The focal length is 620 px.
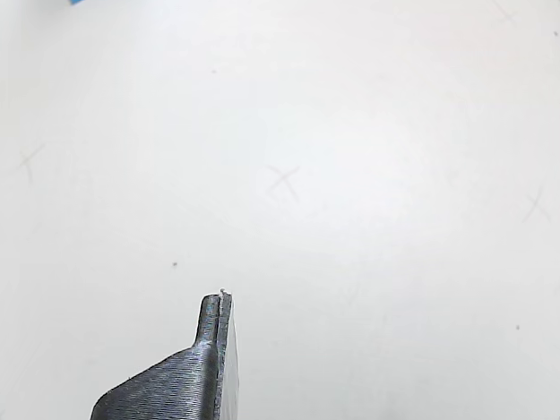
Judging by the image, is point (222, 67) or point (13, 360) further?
point (222, 67)

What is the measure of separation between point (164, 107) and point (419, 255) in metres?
0.117

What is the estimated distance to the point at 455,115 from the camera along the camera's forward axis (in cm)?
25.5

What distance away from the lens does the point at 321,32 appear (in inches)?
10.48

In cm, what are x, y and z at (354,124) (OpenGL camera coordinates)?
(3.0, 3.5, -24.9)

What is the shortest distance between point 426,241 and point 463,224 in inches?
0.70

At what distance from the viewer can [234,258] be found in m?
0.225

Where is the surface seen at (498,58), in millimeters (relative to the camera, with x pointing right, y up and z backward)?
(104, 72, -270)

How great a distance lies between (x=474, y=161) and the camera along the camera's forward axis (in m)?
0.247

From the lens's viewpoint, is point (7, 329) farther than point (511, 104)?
No

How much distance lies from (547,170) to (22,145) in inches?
8.88

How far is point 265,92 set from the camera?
9.92 inches

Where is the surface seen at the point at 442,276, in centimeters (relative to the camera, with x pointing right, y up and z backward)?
(6.1, -2.5, -22.7)

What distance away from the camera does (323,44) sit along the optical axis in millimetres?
264

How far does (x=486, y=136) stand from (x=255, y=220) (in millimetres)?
106

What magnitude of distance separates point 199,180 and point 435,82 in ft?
0.366

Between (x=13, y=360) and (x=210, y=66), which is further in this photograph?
(x=210, y=66)

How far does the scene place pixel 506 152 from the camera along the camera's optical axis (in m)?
0.250

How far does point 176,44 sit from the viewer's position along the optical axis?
0.259m

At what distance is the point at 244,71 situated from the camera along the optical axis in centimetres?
25.5

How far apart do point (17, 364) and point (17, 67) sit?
13.3 centimetres
